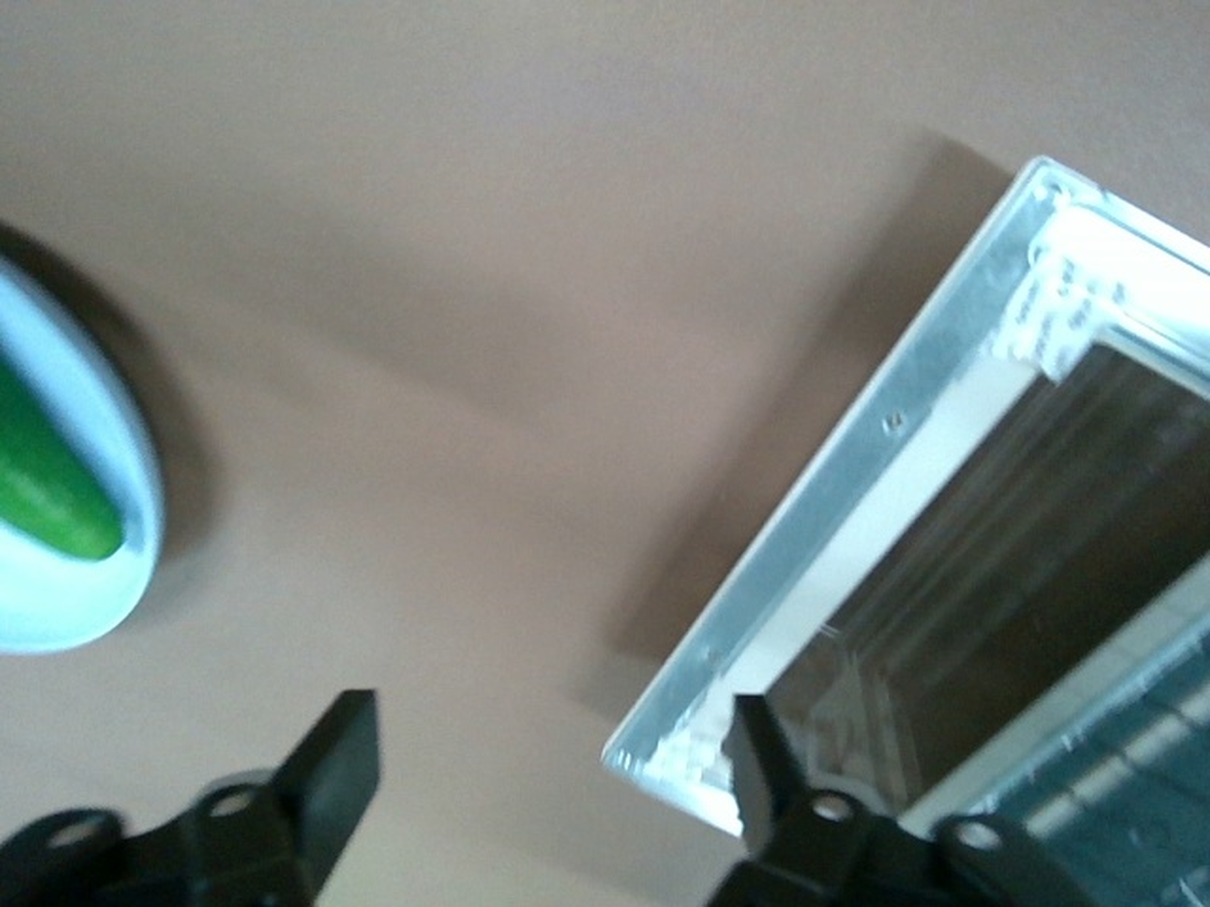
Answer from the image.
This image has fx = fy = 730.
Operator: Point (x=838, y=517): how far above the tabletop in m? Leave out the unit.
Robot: 0.036
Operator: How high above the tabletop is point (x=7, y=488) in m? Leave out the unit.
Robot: 0.040
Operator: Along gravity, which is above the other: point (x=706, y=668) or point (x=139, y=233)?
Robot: point (x=706, y=668)
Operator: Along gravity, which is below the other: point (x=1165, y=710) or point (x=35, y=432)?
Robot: point (x=35, y=432)
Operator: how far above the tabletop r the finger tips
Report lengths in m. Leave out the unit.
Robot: 0.153
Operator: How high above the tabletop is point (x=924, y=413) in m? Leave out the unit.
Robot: 0.037
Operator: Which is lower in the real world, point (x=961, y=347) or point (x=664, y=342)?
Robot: point (x=664, y=342)
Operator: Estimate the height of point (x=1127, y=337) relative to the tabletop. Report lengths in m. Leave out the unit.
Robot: 0.038
